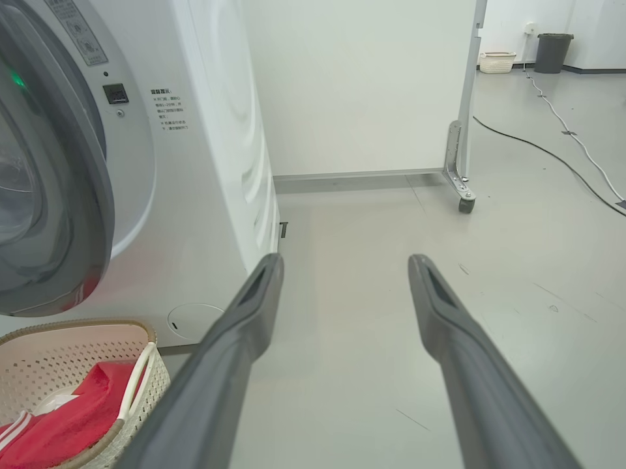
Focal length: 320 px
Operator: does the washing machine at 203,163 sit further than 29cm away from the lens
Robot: yep
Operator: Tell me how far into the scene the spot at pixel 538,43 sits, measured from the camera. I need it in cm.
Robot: 277.5cm
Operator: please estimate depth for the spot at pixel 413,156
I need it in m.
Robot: 1.004m
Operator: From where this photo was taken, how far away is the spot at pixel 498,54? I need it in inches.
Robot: 109.4in
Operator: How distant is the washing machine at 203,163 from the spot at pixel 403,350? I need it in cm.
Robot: 44.9cm
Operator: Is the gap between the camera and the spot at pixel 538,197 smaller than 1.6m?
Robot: yep
